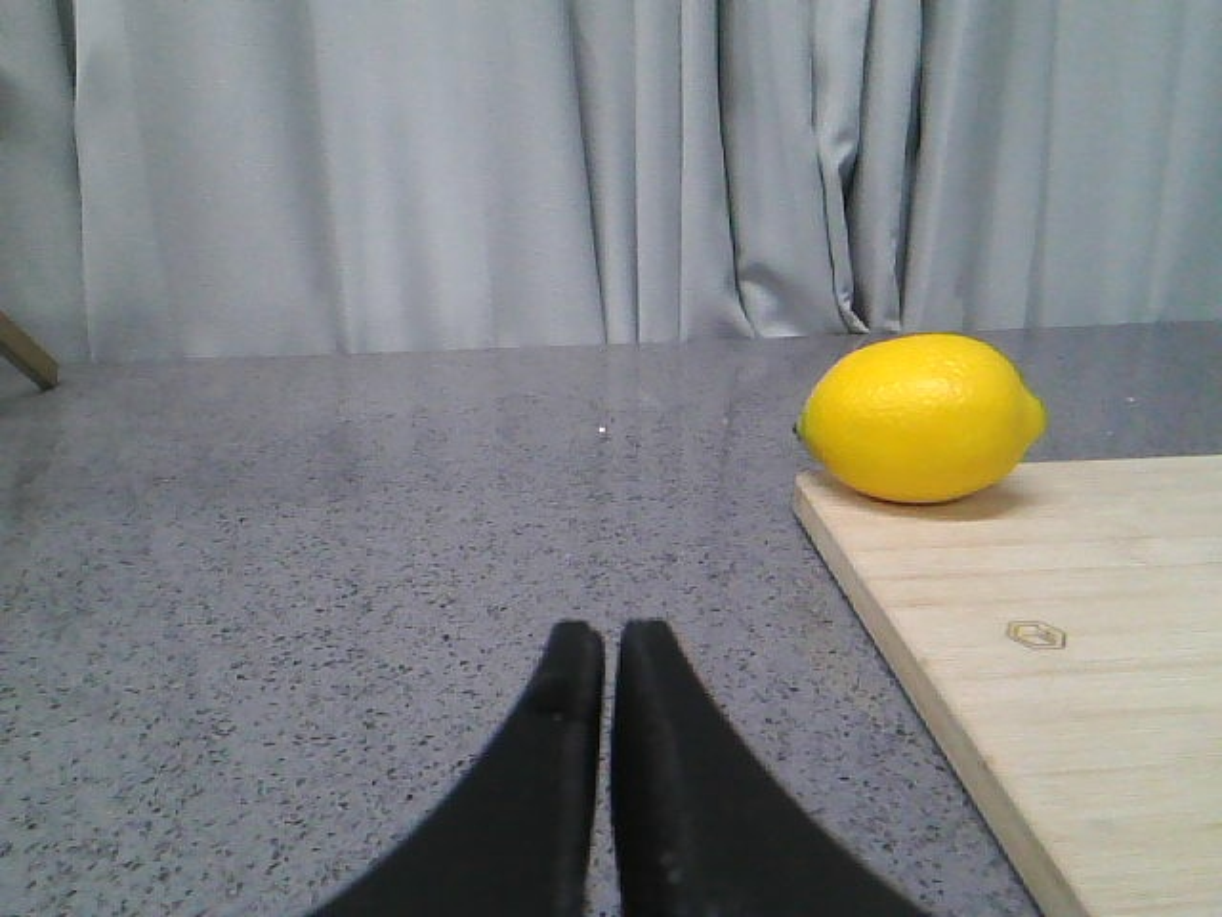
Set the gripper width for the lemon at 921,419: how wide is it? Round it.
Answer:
Approx. 7 cm
